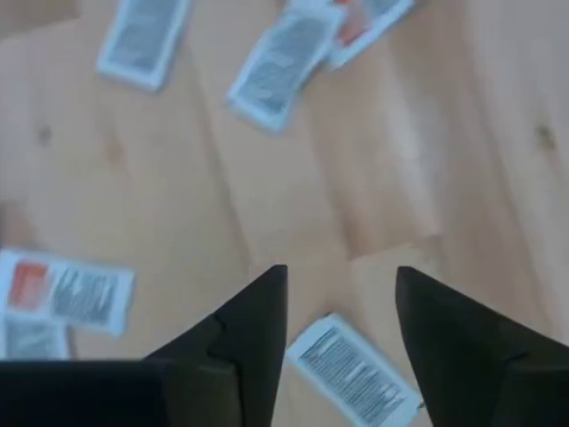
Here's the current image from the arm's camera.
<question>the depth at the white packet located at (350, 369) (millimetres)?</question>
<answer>174 mm.</answer>
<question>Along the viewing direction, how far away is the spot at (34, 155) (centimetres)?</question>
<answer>18.6 cm.</answer>
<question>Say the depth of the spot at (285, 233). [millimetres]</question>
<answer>177 mm.</answer>
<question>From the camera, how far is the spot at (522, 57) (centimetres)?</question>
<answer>16.9 cm.</answer>
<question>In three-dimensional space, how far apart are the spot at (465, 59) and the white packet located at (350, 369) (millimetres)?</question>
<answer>151 mm.</answer>
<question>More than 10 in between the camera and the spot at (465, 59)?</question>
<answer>No.</answer>
